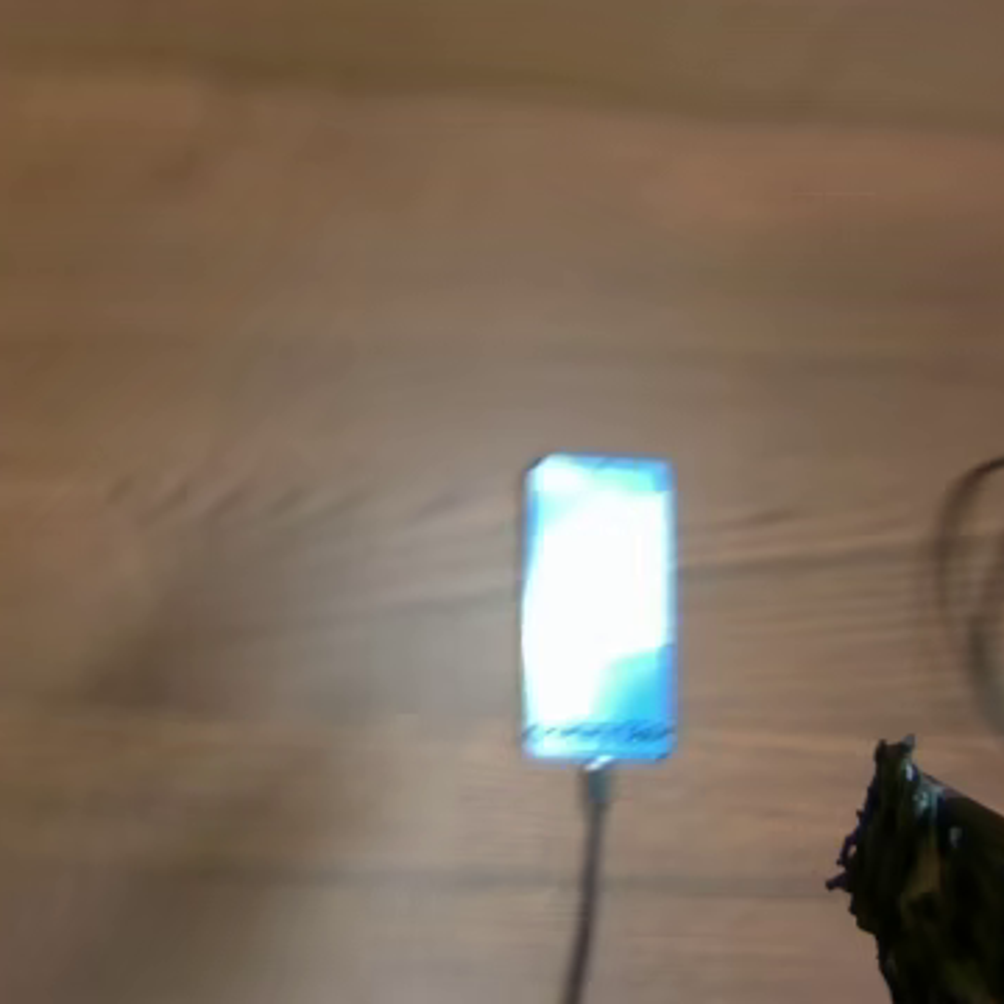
Not the length, the width: how wide is the phone (meters)? Use a full sentence.

In reality, the phone is 0.080 m wide.

How far off is the phone from whoever took this picture (meters)? Use a full sentence.

Relative to the camera, the phone sits at a depth of 0.479 m.

What's the overall length of the phone (meters)? Use a full sentence.

The real-world length of the phone comes to approximately 0.160 m.

